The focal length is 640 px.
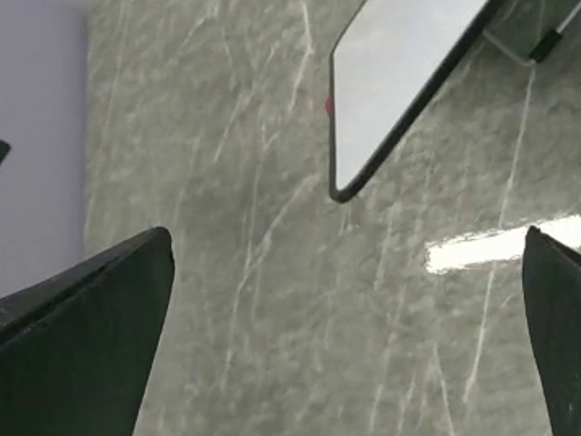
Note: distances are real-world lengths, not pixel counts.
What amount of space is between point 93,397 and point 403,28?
305mm

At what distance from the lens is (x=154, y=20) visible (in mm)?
867

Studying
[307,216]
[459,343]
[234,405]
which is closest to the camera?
[459,343]

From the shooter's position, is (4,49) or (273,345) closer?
(273,345)

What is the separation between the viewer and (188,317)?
0.747 m

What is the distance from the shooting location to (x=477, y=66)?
489 mm

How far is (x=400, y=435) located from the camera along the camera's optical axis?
0.519 meters

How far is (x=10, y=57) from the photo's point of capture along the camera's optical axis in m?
0.966

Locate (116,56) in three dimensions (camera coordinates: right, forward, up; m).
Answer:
(-0.248, 0.938, 0.233)

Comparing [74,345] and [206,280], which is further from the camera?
[206,280]

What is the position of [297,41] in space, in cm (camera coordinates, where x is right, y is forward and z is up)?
(0.8, 65.1, 18.1)

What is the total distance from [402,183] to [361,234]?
2.41 inches

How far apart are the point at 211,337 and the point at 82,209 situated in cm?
37.1

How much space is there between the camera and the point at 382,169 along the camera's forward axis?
21.81 inches

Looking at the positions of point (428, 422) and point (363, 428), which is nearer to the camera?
point (428, 422)

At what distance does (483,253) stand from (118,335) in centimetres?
39.2

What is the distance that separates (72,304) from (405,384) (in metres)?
0.449

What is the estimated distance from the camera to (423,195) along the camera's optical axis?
20.46 inches

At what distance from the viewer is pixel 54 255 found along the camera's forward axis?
95.2 cm

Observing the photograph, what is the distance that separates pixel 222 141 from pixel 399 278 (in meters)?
0.291

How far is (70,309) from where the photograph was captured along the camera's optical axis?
0.346ft

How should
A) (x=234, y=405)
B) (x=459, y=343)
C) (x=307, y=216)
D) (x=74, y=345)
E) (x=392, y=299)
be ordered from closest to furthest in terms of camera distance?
(x=74, y=345)
(x=459, y=343)
(x=392, y=299)
(x=307, y=216)
(x=234, y=405)

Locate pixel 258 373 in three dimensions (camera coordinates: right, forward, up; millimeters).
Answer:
(-30, 652, -152)
